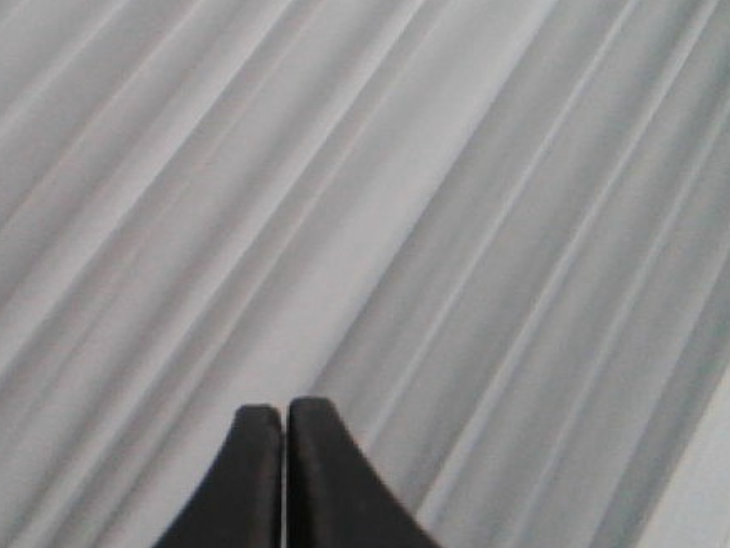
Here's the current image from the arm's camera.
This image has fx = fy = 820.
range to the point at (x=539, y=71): 1.209m.
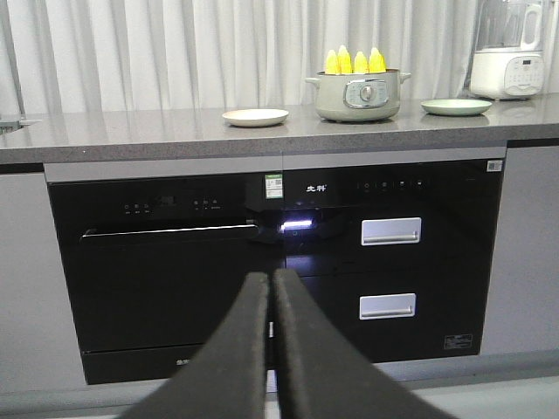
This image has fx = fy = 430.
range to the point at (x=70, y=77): 1.626m.
